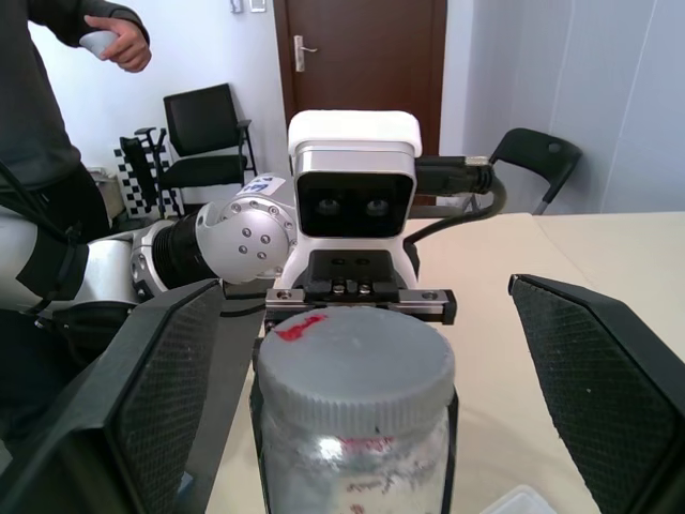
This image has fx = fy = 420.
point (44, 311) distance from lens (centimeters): 27.0
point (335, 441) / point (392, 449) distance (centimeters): 1.1
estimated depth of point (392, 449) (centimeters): 7.7
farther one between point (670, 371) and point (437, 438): point (437, 438)
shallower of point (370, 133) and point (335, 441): point (335, 441)
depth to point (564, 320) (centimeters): 8.1
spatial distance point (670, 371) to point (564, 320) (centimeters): 2.1
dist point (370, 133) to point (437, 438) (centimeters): 10.1
